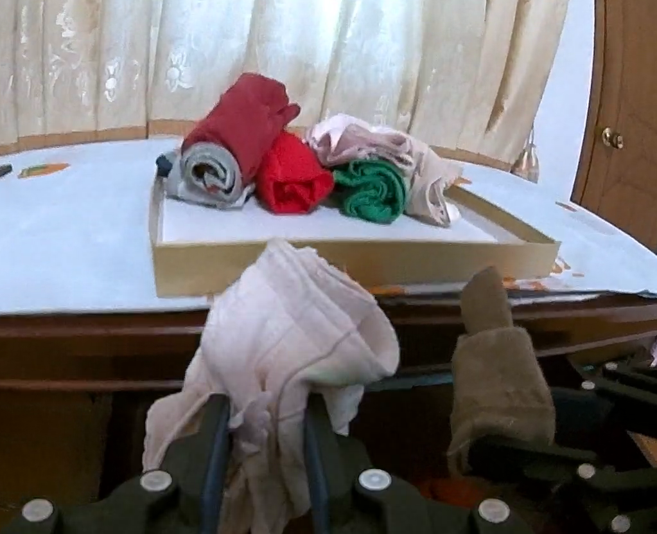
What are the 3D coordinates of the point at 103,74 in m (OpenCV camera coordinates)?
(-0.370, -0.349, 0.540)

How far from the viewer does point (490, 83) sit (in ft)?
2.43

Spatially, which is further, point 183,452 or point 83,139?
point 83,139

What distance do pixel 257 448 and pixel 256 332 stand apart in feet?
0.11

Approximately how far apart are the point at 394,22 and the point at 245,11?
0.908 ft

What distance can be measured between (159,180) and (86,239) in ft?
0.33

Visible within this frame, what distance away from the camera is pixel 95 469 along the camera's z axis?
0.524 feet

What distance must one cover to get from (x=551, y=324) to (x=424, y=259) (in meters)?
0.13

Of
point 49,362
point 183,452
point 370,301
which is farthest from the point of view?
point 49,362

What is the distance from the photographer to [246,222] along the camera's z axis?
297mm

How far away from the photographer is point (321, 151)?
14.77 inches

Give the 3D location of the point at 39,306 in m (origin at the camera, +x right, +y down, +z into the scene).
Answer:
(-0.145, 0.017, 0.159)

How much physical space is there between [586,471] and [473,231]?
0.938 feet

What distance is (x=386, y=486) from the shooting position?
0.07 meters

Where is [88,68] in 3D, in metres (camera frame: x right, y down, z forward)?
(-0.396, -0.362, 0.527)

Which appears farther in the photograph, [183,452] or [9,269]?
[9,269]

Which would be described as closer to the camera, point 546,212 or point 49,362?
point 49,362

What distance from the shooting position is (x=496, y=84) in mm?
744

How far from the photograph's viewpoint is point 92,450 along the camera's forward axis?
170 millimetres

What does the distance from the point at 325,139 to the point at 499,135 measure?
63.0 centimetres

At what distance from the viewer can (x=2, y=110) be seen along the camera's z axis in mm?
493

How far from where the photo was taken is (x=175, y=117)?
632 mm

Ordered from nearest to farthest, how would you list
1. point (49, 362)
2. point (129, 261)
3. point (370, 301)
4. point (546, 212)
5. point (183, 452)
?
point (183, 452) < point (370, 301) < point (49, 362) < point (129, 261) < point (546, 212)
